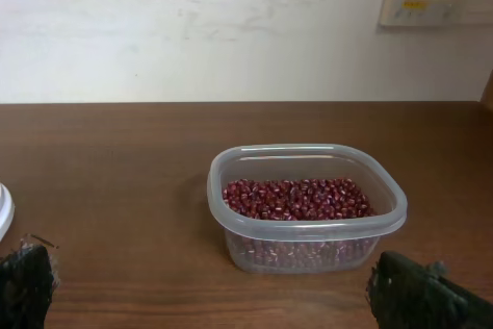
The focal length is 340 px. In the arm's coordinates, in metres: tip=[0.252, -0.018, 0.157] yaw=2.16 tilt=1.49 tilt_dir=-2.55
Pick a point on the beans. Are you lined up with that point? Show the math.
Beans: at (296, 199)
Spot straight below the gripper: below the picture
Offset right in the picture ~ 0.075 m
Offset up in the picture ~ 0.187 m
Picture right, in the arm's axes = (cos(yaw), sin(yaw)) = (cos(2.16), sin(2.16)) = (-0.556, 0.831)
Picture up, in the arm's axes = (-sin(yaw), cos(yaw)) = (-0.831, -0.556)
Move = offset right * picture right + offset up * picture up = 0.075 * (-0.556, 0.831) + 0.187 * (-0.831, -0.556) = (-0.197, -0.042) m
Target = tip + move = (0.252, -0.018) + (-0.197, -0.042) = (0.055, -0.060) m
Distance to move = sqrt((-0.197)**2 + (-0.042)**2) = 0.201 m
Lined up (within 0.02 m)? 0.201 >= 0.02, so no
